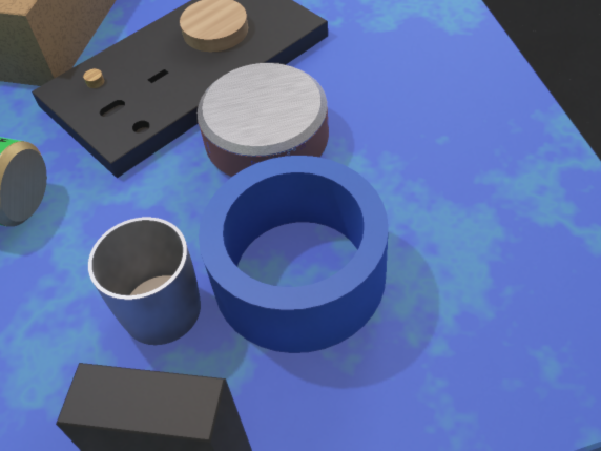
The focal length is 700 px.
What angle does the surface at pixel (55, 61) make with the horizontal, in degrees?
90
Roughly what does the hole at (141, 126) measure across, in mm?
12
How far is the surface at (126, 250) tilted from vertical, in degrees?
2
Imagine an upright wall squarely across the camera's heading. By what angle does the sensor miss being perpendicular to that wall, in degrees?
36
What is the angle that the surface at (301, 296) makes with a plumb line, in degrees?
90
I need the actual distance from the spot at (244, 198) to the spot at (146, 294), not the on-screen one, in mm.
82
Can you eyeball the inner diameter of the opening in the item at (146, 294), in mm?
46
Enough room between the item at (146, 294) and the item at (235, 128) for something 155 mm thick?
No
